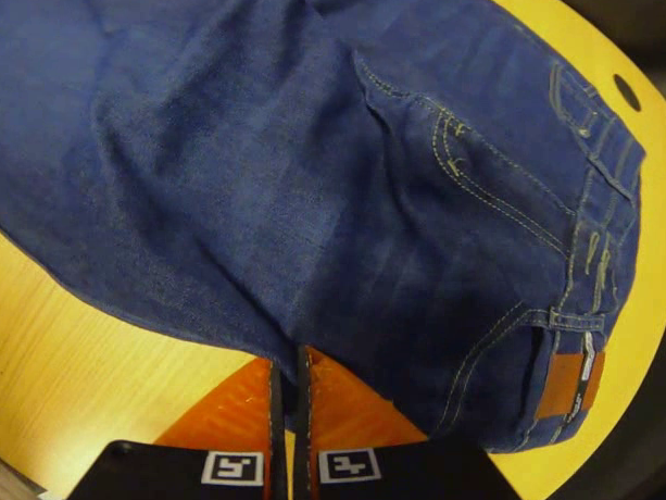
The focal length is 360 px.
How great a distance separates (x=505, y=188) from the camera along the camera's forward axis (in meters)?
0.174

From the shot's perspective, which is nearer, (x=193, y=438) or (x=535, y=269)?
(x=193, y=438)

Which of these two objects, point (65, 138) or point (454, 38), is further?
point (454, 38)

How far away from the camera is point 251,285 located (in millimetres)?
146

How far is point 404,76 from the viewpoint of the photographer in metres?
0.169

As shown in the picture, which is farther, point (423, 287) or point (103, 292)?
point (423, 287)

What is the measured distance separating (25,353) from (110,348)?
0.057 meters

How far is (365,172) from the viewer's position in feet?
0.525

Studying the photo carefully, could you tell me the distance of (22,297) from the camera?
120mm

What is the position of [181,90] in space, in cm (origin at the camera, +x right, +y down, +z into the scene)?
(-6.9, -8.3, 13.5)

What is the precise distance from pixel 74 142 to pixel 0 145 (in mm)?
54

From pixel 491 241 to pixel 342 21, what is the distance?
166 mm

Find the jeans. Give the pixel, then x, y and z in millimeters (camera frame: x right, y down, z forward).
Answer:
[244, 138], at (-39, -57, 146)

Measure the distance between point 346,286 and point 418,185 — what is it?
0.066 meters

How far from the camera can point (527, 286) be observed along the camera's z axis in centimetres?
17.3

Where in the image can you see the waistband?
(603, 214)

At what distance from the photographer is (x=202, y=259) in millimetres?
141

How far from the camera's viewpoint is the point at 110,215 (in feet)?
0.425

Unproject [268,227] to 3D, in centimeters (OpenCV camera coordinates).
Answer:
(-2.7, -1.1, 14.8)
